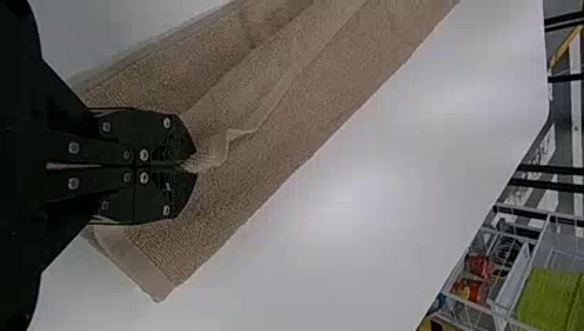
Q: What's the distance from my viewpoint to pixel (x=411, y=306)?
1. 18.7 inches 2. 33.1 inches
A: 1
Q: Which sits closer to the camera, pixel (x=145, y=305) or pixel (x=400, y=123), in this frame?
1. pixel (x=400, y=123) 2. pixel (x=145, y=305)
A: 2
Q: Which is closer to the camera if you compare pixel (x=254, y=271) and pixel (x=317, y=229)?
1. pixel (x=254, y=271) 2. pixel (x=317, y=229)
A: 1
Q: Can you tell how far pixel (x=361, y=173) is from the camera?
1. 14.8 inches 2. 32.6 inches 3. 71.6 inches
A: 1
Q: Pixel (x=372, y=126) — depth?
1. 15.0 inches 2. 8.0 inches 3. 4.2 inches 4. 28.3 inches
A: 1
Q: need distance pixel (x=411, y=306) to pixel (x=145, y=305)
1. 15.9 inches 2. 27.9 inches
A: 1
